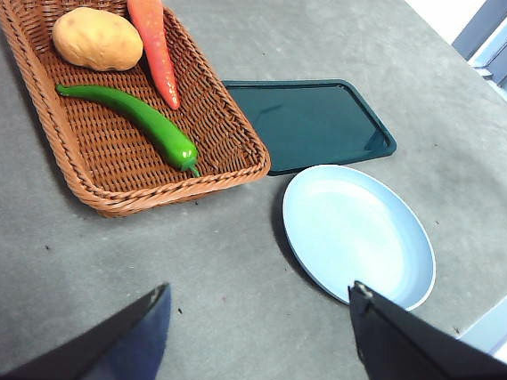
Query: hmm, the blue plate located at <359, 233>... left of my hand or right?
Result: right
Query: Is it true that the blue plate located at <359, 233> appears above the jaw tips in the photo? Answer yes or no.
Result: yes
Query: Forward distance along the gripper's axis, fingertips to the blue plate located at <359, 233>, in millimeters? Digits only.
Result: 341
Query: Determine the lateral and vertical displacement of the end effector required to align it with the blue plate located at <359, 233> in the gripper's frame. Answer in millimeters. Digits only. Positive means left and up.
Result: (-120, -124)
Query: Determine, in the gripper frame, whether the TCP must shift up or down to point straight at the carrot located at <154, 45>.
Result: up
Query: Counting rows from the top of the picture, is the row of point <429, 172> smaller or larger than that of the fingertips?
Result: smaller
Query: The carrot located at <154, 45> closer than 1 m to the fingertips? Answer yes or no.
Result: yes
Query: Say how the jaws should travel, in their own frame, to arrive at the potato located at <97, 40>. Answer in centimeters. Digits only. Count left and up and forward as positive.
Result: (+17.2, +9.3, +34.8)
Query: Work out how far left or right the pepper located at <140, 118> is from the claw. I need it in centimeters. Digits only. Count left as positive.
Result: +12.5
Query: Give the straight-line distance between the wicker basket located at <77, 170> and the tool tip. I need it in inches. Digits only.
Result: 9.6
